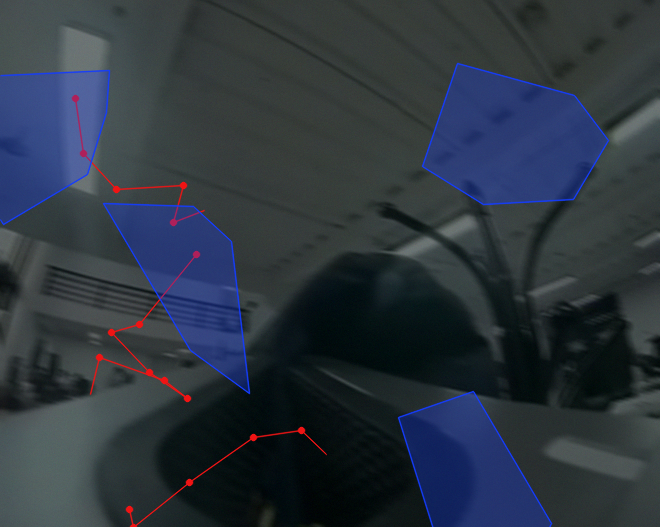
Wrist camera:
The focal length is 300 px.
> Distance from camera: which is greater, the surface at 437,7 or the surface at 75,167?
Farther: the surface at 75,167
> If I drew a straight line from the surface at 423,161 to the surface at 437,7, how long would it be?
That's roughly 3.6 ft.
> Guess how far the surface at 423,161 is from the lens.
That's 6.8 ft.
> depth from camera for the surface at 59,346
Estimated at 14.8 ft.
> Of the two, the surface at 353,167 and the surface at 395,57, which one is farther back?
Farther: the surface at 353,167
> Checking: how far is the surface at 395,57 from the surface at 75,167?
Close to 6.0 ft.
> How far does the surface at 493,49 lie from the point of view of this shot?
Looks like 4.2 ft.
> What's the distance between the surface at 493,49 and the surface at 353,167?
~3.8 ft
